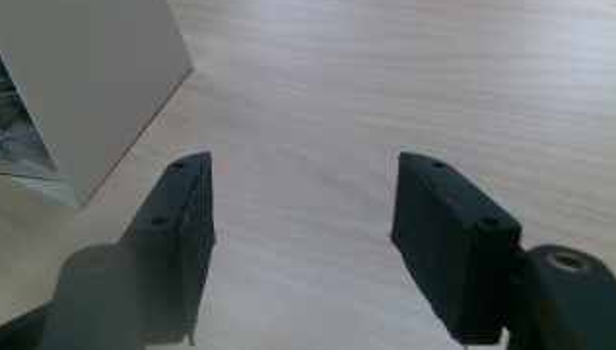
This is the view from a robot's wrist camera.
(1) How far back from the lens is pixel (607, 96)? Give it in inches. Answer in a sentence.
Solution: Relative to the camera, pixel (607, 96) sits at a depth of 9.5 inches.
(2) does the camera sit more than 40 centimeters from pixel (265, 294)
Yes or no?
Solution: no
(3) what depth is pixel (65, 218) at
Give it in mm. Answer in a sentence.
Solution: The depth of pixel (65, 218) is 232 millimeters.
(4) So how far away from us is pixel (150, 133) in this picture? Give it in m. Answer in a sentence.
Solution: From where the picture was taken, pixel (150, 133) is about 0.263 meters away.
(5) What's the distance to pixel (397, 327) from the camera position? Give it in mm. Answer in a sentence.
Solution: Measured from the camera, pixel (397, 327) is 185 millimeters away.
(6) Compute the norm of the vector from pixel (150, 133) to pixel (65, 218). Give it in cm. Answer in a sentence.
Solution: The distance from pixel (150, 133) to pixel (65, 218) is 7.2 centimeters.
